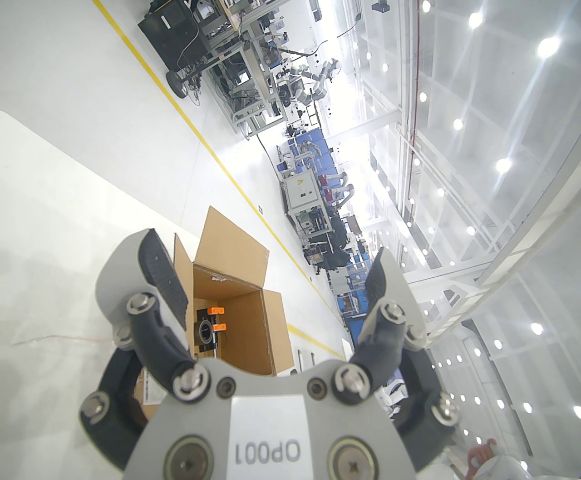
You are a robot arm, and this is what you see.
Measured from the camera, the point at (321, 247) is 5.57 m away.
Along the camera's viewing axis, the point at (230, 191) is 2.61 m out.
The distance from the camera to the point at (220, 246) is 0.46 m.
